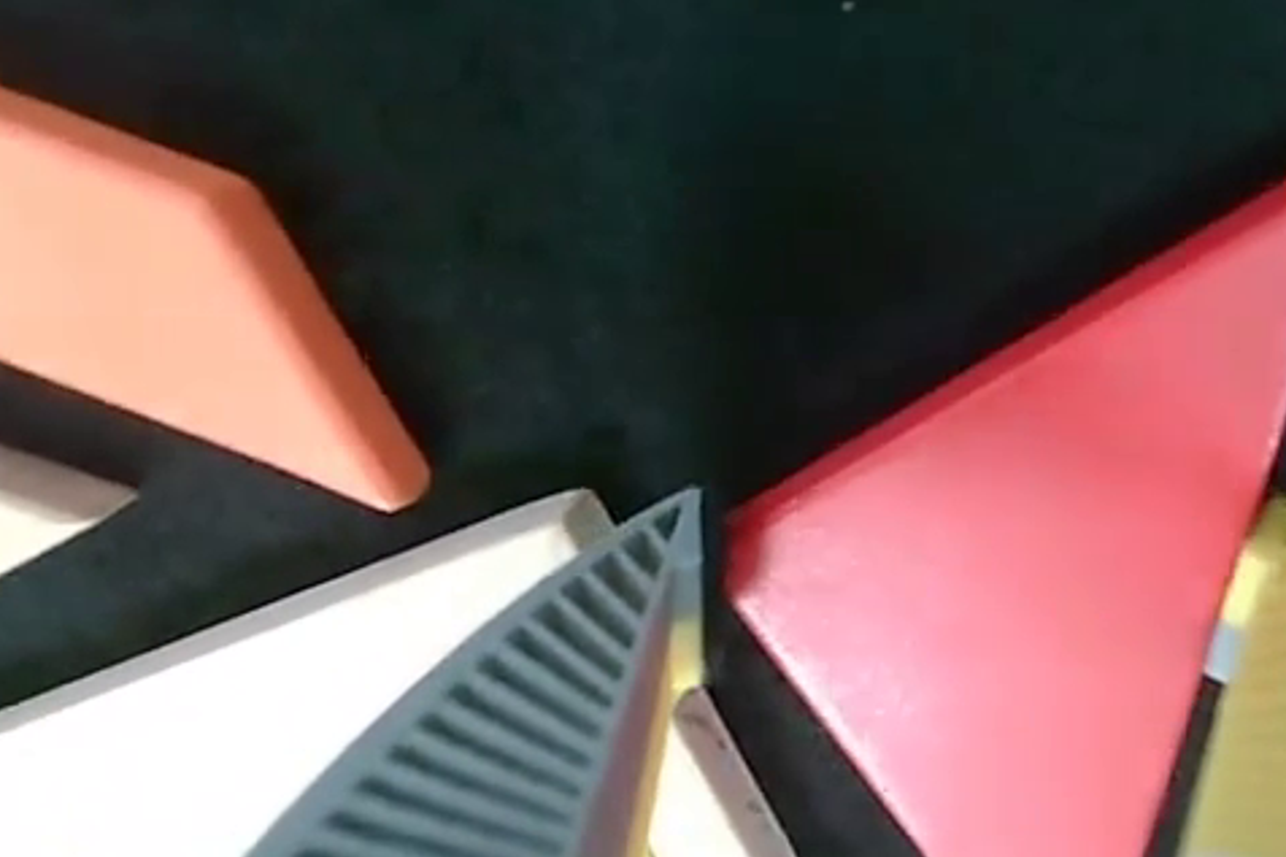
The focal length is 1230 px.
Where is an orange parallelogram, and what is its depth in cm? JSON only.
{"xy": [141, 279], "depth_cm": 11.8}
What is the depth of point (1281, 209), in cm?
10.2
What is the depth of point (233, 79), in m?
0.12
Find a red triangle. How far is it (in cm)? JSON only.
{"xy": [987, 588], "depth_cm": 11.6}
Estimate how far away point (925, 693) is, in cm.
12.1
